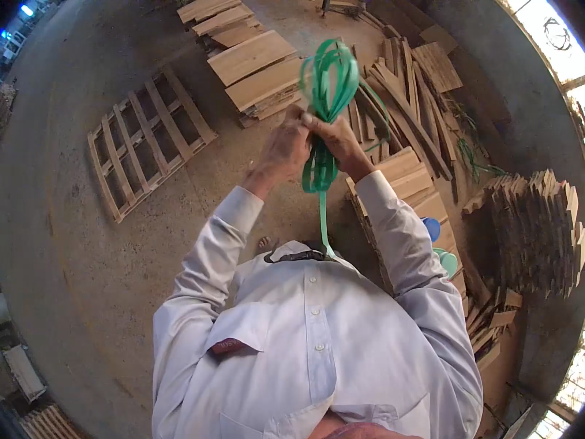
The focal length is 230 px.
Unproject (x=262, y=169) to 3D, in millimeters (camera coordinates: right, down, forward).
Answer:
(-47, -80, 350)

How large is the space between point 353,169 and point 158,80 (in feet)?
6.490

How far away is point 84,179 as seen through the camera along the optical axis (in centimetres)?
148.9

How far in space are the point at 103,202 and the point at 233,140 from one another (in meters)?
1.271

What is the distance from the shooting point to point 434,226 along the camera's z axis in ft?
3.026

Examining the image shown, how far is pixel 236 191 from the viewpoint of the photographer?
0.344 m

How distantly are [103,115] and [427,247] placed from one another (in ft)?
8.365

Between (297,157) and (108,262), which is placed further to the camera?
(108,262)

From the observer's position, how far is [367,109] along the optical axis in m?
1.516

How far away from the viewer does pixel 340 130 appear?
1.233 ft

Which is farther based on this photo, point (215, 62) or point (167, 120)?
point (167, 120)

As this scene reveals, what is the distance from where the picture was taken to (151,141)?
1399 mm

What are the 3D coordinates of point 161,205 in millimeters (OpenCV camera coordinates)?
(-1000, -120, 1501)

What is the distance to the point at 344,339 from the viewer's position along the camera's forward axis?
245 millimetres

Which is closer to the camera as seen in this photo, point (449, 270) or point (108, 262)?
point (449, 270)

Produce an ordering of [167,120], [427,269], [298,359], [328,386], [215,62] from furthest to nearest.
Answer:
[167,120], [215,62], [427,269], [298,359], [328,386]

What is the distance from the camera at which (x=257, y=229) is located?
1.514 metres

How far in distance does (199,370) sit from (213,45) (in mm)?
1488

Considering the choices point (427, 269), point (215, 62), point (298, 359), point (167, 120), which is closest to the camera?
point (298, 359)

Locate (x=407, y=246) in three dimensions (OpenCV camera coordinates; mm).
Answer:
(201, 46, 352)

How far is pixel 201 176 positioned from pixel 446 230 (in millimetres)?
1757

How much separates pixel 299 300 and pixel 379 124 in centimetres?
151.0

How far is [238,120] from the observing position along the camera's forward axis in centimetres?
151.2
